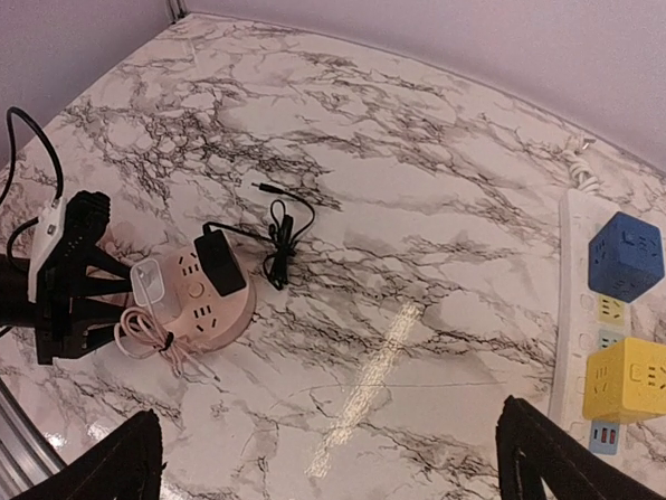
From where the picture was taken, the surface at column 107, row 84 is about 0.569 metres away.
distance from the surface at column 286, row 171 to the surface at column 107, row 84 is roughly 0.426 metres
Of the surface at column 286, row 171 and the surface at column 84, row 203, the more remote from the camera is the surface at column 286, row 171.
